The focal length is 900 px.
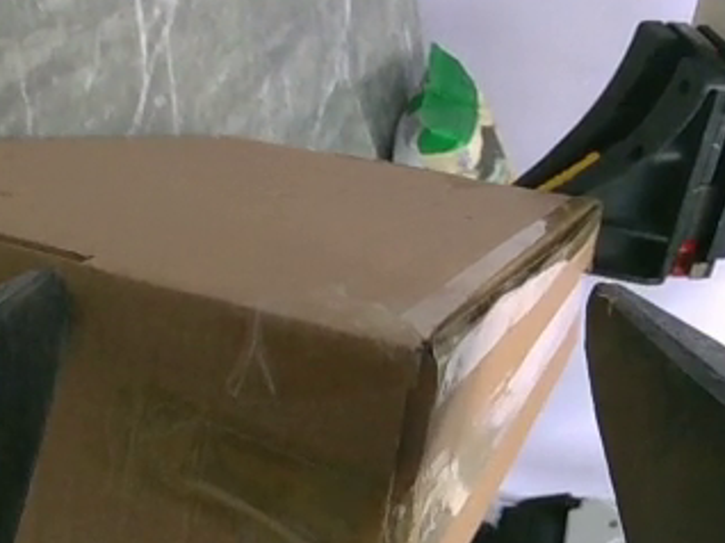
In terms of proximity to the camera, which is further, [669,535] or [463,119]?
[463,119]

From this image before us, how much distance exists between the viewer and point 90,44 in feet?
1.153

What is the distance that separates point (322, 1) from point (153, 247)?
43.6cm

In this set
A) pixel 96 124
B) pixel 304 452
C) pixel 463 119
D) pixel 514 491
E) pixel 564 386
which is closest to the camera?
pixel 304 452

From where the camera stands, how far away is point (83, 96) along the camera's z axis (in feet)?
1.150

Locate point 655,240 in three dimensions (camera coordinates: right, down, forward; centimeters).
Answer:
(12.7, -1.4, 38.7)

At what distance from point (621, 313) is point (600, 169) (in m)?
0.258

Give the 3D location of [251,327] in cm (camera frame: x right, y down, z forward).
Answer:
(-1.7, 0.8, 13.6)

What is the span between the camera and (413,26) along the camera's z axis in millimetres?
741

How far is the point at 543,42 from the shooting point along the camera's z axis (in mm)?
780

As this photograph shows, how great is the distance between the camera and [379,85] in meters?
0.667

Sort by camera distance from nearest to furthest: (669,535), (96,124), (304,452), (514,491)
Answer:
(669,535)
(304,452)
(96,124)
(514,491)

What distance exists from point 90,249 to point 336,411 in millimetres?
55

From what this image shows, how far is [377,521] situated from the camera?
133mm

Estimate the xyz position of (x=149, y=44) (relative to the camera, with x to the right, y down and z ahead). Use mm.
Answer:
(-95, -101, 390)

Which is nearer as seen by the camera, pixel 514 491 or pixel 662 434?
pixel 662 434

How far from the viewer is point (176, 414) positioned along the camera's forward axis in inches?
5.64

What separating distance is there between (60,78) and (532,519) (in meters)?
0.525

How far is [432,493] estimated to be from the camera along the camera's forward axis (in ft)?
0.482

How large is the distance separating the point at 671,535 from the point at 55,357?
0.309ft

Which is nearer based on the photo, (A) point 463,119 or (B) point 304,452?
(B) point 304,452

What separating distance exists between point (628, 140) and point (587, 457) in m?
0.737

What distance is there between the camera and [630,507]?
127 millimetres
